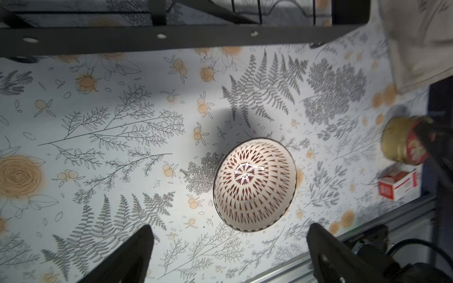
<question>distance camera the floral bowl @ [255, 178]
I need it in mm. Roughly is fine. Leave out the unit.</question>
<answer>248</answer>
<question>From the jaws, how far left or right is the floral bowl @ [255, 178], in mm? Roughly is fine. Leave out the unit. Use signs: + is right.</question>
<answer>42</answer>
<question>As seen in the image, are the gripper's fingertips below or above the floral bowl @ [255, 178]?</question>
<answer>below</answer>
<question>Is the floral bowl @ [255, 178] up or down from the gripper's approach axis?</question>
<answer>down</answer>
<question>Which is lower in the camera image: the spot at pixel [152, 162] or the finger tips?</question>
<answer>the finger tips</answer>
